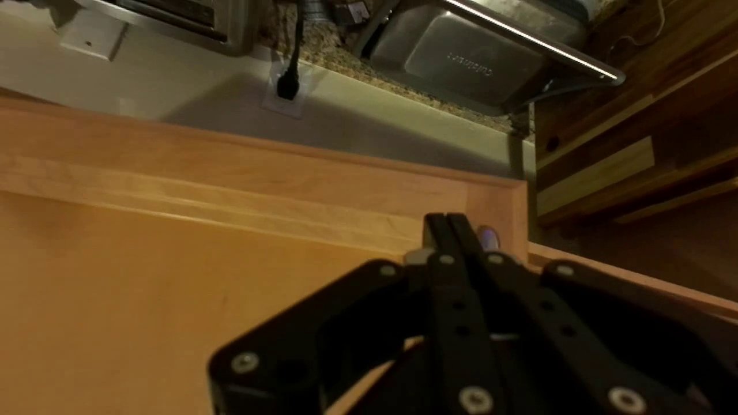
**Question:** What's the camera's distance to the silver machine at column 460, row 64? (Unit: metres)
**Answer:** Approximately 0.661m.

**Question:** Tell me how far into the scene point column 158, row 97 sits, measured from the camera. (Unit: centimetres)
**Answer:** Around 66.1cm.

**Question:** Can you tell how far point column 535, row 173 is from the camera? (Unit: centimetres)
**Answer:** Depth: 87.1cm.

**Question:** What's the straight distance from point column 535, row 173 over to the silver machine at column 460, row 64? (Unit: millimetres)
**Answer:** My estimate is 327mm.

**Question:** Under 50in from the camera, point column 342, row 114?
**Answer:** yes

